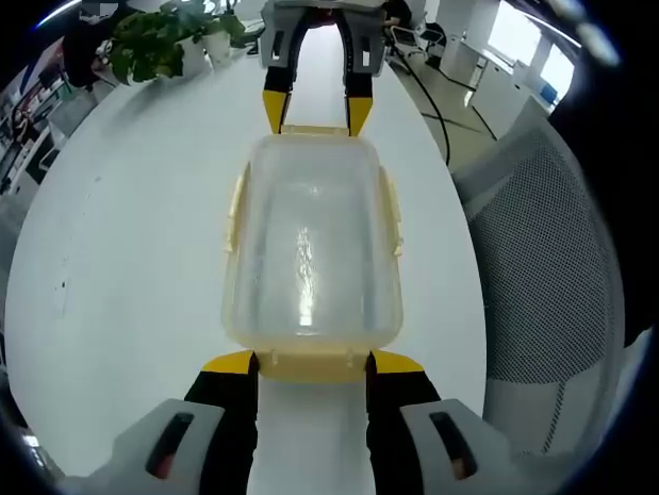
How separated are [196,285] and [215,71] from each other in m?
0.58

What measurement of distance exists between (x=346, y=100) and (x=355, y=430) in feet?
0.94

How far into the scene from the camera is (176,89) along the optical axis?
1.223ft

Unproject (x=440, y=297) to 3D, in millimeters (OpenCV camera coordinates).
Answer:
(114, 51, 208)

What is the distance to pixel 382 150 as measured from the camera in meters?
0.29

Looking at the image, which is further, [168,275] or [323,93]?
[323,93]

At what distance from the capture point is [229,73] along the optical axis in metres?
0.40

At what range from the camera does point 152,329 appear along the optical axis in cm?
16.8

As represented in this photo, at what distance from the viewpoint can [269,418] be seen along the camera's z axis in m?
0.15

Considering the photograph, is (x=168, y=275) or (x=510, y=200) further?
(x=510, y=200)

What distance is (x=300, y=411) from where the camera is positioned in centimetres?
15.5

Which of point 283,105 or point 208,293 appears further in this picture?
point 208,293

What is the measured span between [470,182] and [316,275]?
0.828ft

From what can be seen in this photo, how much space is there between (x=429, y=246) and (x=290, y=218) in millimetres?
151

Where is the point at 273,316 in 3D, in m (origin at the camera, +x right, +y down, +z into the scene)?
(-0.045, 0.056, 0.172)

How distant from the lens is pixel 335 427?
0.15 m

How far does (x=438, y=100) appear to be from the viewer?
1809mm

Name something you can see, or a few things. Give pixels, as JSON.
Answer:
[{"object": "white desk", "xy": [116, 256]}]
